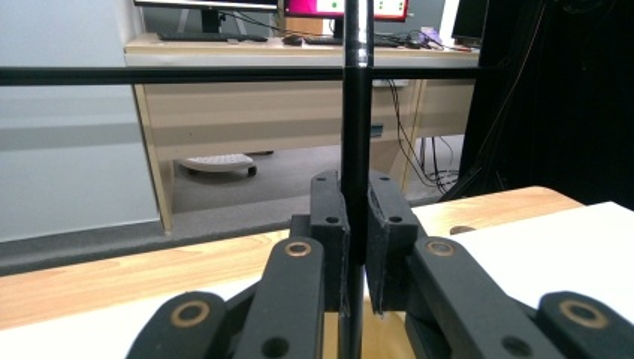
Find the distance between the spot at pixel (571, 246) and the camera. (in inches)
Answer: 15.1
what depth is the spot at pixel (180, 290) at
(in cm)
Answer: 32.2
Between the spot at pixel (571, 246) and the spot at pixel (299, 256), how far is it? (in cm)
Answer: 44.5
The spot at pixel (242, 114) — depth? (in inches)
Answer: 50.9
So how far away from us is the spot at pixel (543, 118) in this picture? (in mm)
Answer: 1312
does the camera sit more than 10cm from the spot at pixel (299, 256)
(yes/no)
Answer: No
